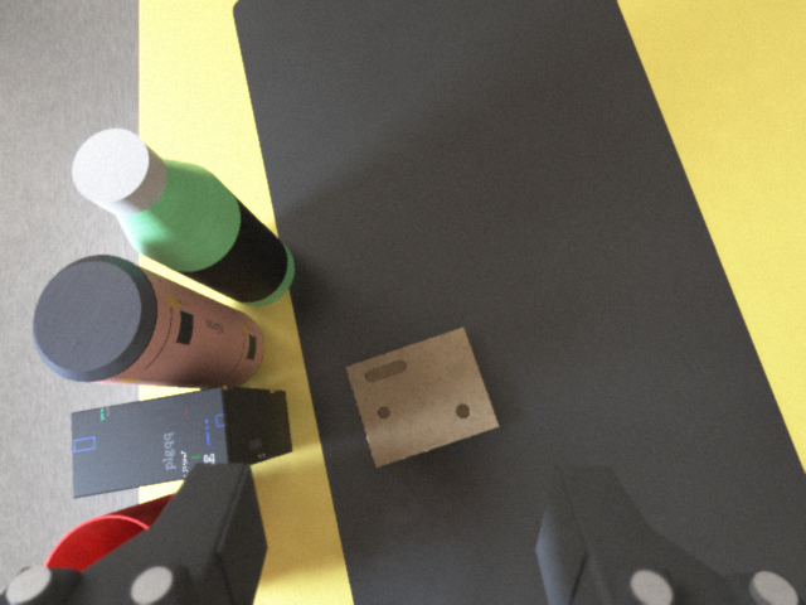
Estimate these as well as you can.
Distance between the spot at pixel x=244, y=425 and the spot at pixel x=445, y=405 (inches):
4.6 in
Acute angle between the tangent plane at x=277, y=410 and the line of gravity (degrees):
0 deg
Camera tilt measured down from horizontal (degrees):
78 deg
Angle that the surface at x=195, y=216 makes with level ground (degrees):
69 deg
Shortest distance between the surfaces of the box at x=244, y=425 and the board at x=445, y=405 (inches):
1.7 in
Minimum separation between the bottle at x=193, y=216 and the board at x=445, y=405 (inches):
2.6 in
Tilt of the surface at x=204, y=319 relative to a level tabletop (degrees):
90 deg
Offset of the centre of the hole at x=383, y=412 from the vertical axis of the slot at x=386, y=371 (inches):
1.0 in
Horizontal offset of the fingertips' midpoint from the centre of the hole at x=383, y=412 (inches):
1.2 in
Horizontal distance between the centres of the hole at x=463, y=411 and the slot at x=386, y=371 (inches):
2.1 in
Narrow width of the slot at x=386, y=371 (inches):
0.3 in
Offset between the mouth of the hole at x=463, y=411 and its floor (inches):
0.2 in
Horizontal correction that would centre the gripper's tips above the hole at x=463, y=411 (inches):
0.9 in
